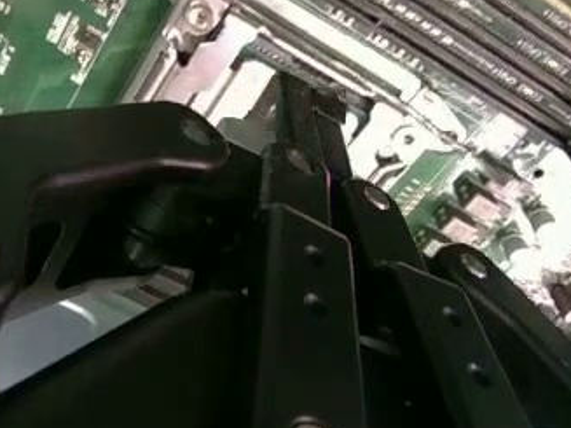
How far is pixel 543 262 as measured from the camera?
0.781 ft

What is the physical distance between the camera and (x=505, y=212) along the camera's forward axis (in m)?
0.23

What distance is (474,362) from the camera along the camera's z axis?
0.294 feet

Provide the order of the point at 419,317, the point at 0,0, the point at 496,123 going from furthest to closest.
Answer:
the point at 496,123 > the point at 0,0 > the point at 419,317

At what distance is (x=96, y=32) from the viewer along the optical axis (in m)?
0.19

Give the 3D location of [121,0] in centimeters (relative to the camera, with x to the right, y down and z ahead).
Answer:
(-4.5, -5.8, 18.3)

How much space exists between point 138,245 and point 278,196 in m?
0.02

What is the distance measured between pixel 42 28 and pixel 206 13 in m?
0.05

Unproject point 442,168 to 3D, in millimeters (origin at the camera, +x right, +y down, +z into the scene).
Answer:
(48, -14, 216)

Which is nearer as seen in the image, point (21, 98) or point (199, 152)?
point (199, 152)

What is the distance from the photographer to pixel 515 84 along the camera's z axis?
19.7 cm

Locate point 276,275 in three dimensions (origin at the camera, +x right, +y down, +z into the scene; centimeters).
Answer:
(-0.1, 0.7, 8.6)

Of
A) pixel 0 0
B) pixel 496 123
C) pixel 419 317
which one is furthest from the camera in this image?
pixel 496 123

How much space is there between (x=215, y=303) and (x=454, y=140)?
13.8 centimetres

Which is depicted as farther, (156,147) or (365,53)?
(365,53)

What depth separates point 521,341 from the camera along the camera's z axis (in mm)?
108

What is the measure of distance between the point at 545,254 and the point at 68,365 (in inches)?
7.79

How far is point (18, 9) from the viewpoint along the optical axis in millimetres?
184

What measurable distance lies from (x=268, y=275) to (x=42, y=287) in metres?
0.03

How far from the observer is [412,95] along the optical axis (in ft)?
0.65

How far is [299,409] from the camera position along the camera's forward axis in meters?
0.07

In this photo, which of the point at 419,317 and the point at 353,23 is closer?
the point at 419,317

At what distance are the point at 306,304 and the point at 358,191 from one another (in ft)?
0.16
